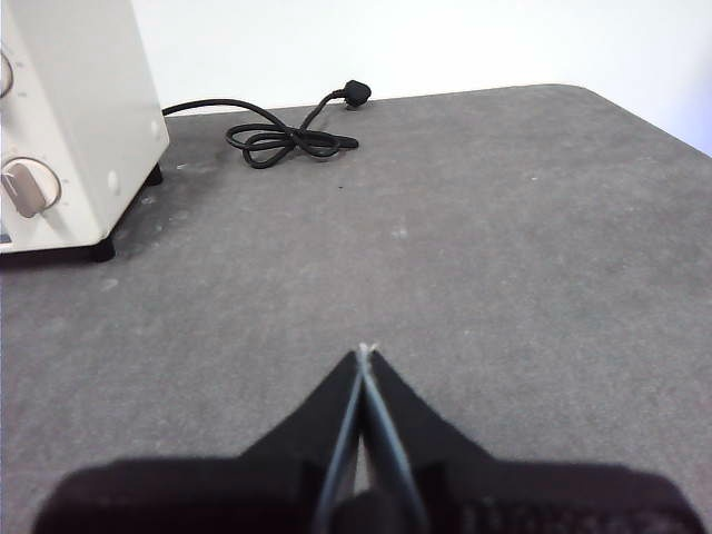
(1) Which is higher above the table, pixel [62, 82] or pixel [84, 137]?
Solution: pixel [62, 82]
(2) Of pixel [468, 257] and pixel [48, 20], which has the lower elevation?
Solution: pixel [468, 257]
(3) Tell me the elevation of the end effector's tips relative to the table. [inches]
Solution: 4.5
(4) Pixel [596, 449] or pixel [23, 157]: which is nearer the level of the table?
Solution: pixel [596, 449]
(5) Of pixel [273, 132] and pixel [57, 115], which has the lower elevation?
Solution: pixel [273, 132]
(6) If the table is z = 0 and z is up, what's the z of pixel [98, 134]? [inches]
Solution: 3.5
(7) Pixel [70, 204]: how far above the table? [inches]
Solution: 2.4
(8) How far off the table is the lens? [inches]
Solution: 8.3
